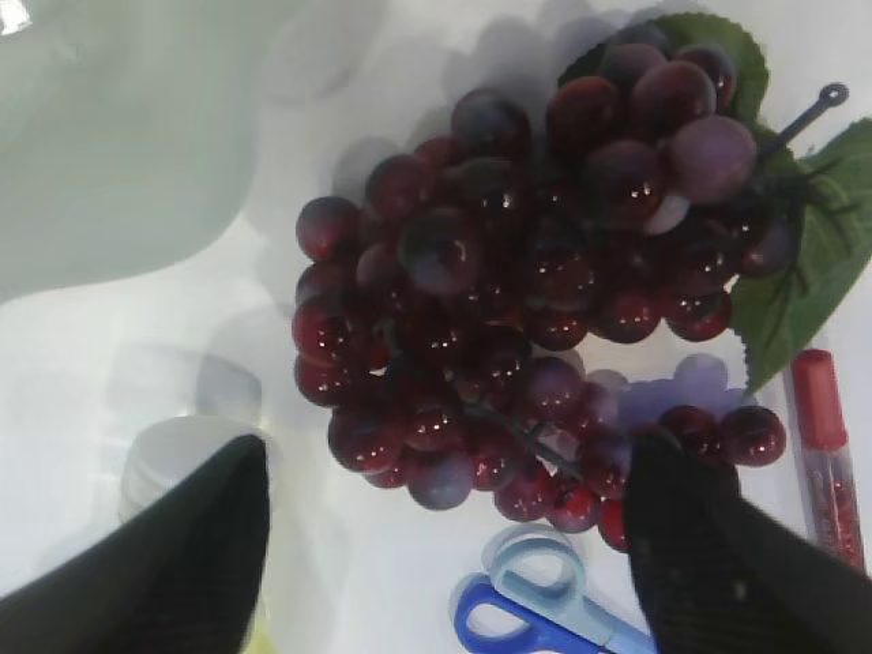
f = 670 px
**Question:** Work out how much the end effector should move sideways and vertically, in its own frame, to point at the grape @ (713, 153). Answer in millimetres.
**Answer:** 53 right; 53 up

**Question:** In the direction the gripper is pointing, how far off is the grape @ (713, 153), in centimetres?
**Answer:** 3.7

